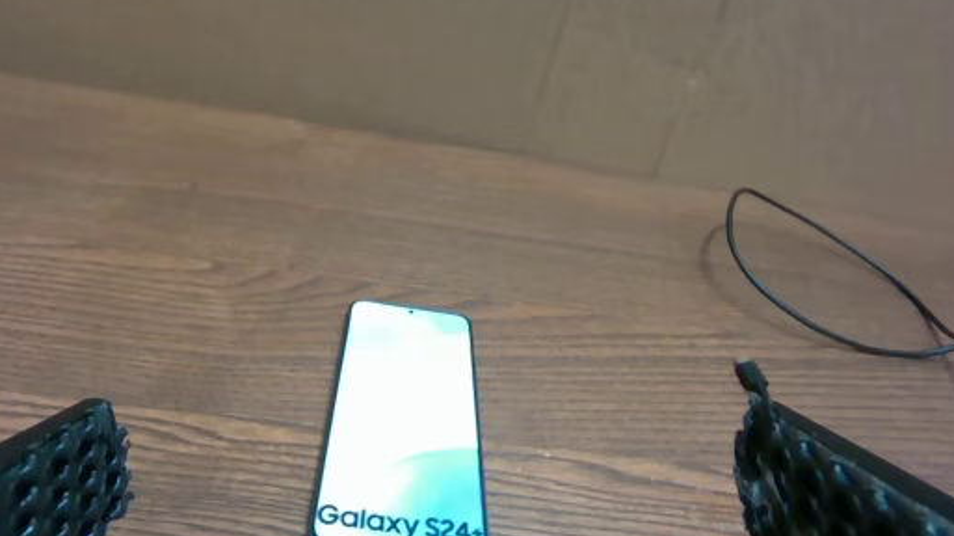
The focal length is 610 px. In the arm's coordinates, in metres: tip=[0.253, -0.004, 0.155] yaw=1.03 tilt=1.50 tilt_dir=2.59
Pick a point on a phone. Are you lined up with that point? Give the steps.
Phone: pixel (402, 425)
Spot straight below the gripper: below the image
Offset right in the image: about 0.026 m
Offset up in the image: about 0.139 m
Image right, in the arm's axes = (cos(yaw), sin(yaw)) = (cos(1.03), sin(1.03)) = (0.515, 0.857)
Image up, in the arm's axes = (-sin(yaw), cos(yaw)) = (-0.857, 0.515)
Move = offset right * image right + offset up * image up = 0.026 * (0.515, 0.857) + 0.139 * (-0.857, 0.515) = (-0.106, 0.094) m
Goal = tip + move = (0.253, -0.004) + (-0.106, 0.094) = (0.147, 0.090) m
Length of the move = sqrt((-0.106)^2 + 0.094^2) = 0.142 m
Lined up (within 0.02 m)? 0.142 >= 0.02, so no
